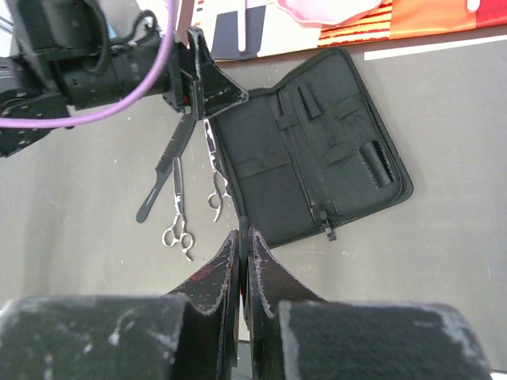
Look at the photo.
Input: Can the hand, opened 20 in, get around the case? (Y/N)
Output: Y
